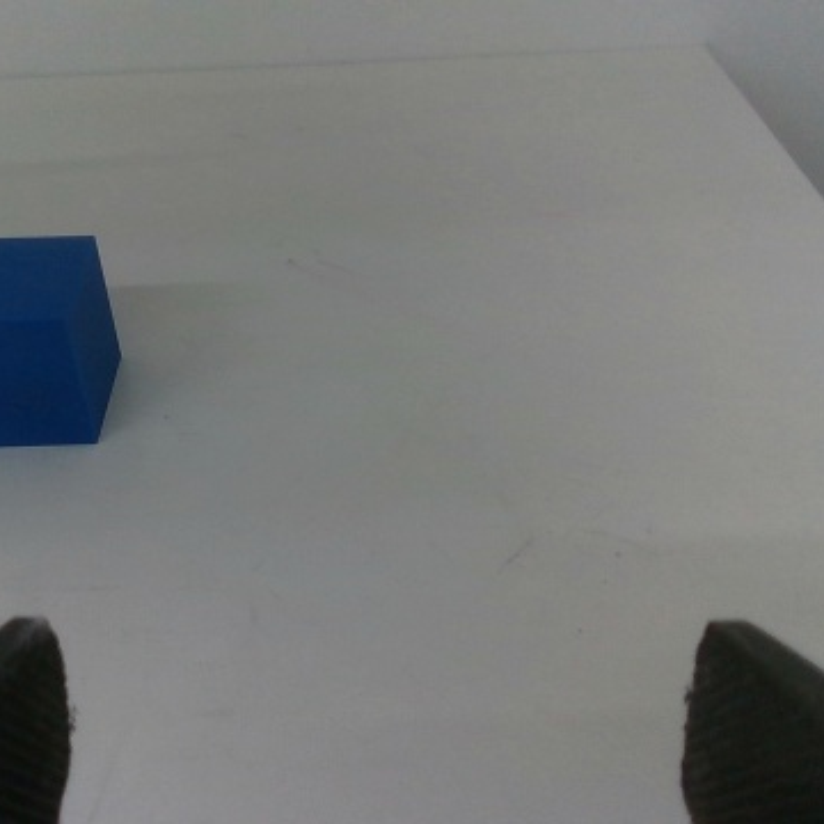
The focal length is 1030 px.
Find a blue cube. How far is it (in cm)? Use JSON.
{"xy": [8, 323], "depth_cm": 31.5}
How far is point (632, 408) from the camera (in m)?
0.351
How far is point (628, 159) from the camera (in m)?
0.492
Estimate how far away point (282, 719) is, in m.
0.264
